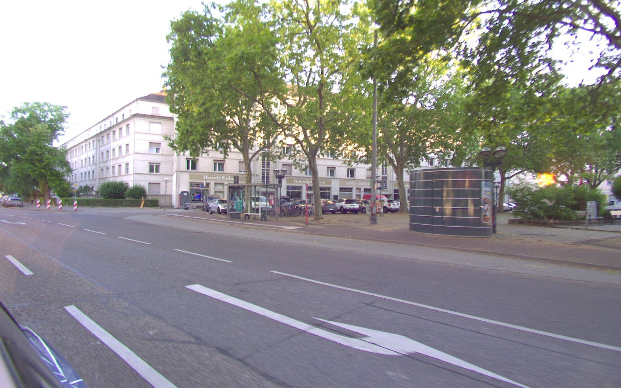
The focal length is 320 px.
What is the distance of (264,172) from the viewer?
156 feet

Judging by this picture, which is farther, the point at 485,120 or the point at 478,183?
the point at 485,120

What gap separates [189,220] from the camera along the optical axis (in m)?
23.5

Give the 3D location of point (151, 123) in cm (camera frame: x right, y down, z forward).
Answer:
(-2349, -1024, 4916)

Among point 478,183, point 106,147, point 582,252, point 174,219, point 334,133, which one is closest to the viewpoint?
point 582,252

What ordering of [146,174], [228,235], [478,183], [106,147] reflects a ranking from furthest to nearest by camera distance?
[106,147]
[146,174]
[228,235]
[478,183]

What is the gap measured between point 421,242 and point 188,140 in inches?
823

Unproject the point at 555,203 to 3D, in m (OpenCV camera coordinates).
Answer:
(15.08, 0.63, 19.45)

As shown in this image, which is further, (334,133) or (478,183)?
(334,133)

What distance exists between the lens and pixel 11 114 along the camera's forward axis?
50462 mm

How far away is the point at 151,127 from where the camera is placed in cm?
4966

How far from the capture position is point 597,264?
27.0 feet

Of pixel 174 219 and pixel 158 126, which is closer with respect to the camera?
pixel 174 219

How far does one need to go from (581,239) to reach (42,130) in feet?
215

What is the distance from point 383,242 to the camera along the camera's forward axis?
12916mm

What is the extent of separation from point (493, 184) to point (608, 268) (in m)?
5.34

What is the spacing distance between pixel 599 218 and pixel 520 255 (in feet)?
43.0

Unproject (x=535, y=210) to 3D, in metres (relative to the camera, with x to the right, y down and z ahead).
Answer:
(13.27, 0.99, 18.65)

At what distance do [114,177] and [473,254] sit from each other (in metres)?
58.8

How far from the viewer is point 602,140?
101ft

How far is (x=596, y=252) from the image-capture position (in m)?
9.53

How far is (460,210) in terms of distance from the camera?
1279cm

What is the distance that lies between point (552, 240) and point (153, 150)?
50.4m
